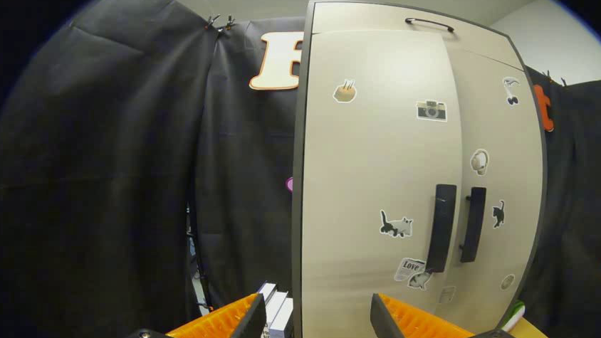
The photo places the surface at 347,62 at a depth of 356 millimetres.
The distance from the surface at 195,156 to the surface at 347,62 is 597 millimetres.
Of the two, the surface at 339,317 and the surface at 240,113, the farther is the surface at 240,113.
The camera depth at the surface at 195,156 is 728 millimetres.
